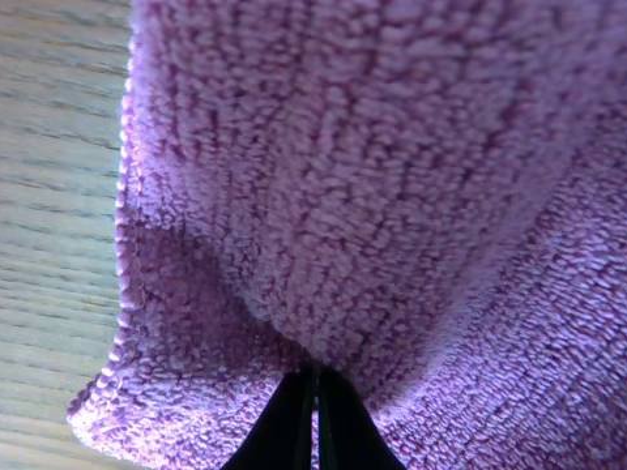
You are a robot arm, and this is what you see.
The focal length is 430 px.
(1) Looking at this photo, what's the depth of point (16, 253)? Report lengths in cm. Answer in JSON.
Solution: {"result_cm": 8.2}
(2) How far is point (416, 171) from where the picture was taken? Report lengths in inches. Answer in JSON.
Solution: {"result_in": 2.6}
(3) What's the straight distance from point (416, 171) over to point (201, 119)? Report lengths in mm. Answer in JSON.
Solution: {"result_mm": 34}
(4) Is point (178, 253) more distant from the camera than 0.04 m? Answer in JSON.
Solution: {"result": true}
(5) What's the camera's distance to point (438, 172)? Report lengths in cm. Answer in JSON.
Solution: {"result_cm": 6.7}
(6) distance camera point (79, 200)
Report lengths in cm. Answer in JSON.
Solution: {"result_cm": 7.4}
